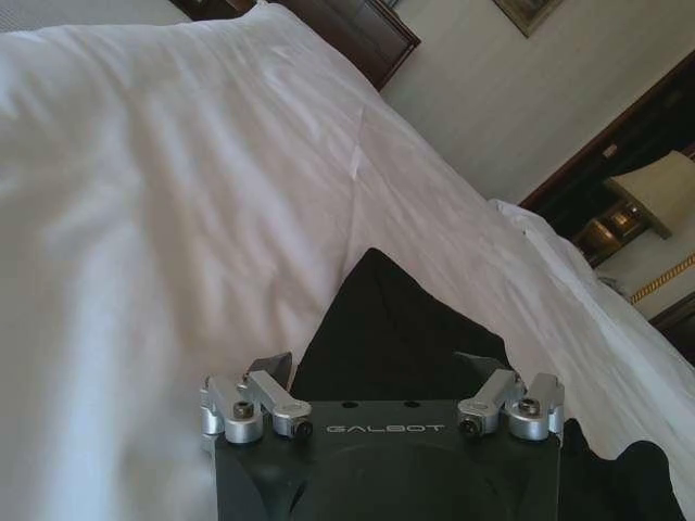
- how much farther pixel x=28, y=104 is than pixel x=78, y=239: 42 millimetres
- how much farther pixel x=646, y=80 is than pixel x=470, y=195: 1915 millimetres
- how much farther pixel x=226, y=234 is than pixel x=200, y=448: 119 millimetres
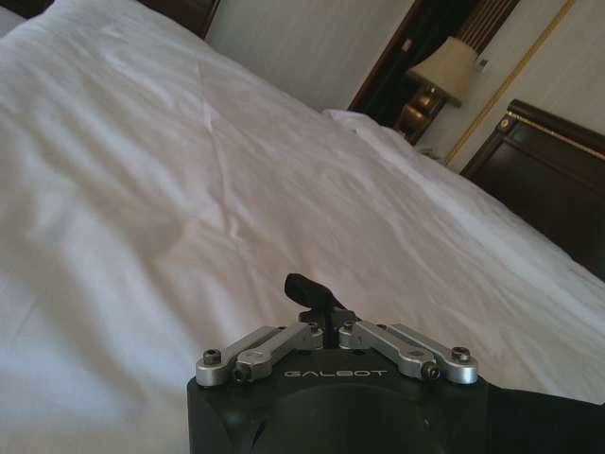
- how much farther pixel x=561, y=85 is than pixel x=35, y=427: 1866 millimetres
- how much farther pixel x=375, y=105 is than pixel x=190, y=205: 3308 millimetres
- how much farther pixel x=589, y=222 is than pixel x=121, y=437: 1531 millimetres
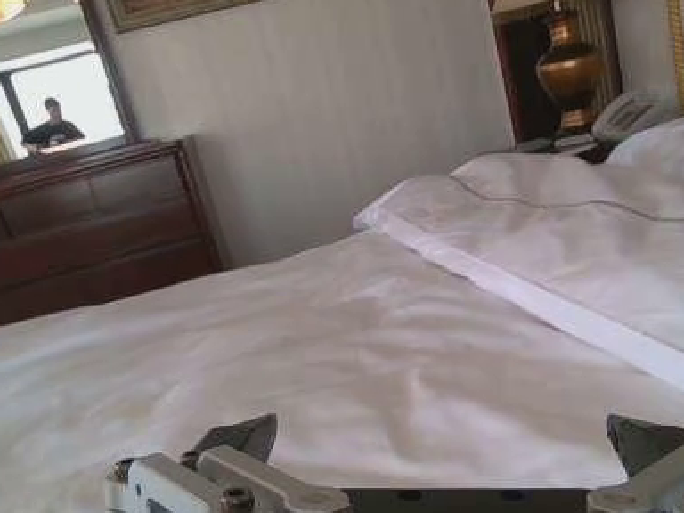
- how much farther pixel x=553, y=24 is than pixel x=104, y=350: 1064 millimetres
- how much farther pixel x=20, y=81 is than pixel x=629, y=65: 955 millimetres
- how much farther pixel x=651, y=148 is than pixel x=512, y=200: 217 millimetres
